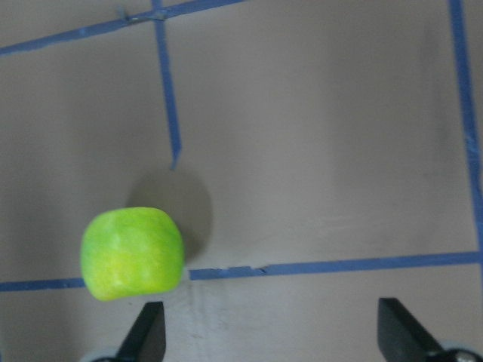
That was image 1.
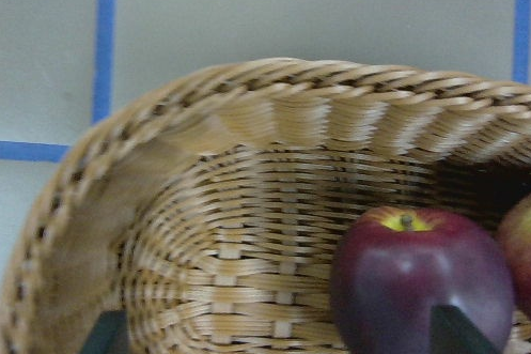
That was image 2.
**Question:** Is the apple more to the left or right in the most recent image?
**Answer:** Right.

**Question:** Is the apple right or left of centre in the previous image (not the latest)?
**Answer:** Left.

